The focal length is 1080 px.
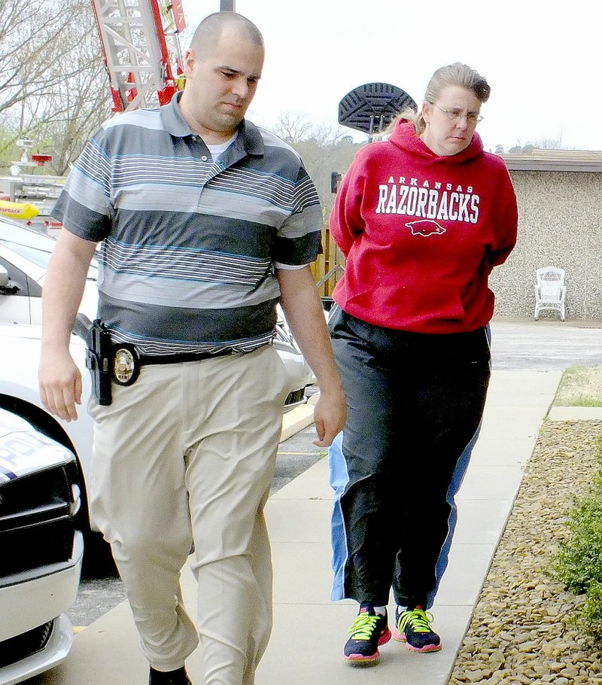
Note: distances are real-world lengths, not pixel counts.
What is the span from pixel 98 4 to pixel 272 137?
50.6 ft

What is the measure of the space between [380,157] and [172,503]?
4.57 ft

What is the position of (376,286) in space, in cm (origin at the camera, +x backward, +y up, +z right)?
(-356, 18, 25)

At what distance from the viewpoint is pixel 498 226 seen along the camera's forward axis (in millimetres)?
3615

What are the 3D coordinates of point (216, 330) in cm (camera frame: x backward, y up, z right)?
(-280, 3, -22)

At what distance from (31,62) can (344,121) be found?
1705cm

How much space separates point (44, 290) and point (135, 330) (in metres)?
0.27

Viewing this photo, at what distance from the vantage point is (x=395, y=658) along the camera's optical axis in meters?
3.69

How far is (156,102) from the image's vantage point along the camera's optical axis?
1834cm

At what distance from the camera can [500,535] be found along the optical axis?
5.34 meters

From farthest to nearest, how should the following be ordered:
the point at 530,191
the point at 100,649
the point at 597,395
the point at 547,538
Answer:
the point at 530,191, the point at 597,395, the point at 547,538, the point at 100,649

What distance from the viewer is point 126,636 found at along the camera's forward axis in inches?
156

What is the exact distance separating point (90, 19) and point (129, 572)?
28.2 meters

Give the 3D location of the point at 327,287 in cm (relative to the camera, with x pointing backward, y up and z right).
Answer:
(-1762, 90, 44)

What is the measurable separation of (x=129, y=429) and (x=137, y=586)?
44 cm

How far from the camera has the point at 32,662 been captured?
3.19 meters

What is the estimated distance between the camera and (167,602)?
2.97 meters

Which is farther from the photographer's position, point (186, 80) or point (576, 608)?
point (576, 608)

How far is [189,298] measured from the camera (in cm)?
277

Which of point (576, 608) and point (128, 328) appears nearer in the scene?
point (128, 328)

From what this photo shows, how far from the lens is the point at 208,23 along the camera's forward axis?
2756 mm

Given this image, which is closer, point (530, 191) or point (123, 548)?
point (123, 548)

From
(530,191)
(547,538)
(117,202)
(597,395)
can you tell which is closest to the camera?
(117,202)
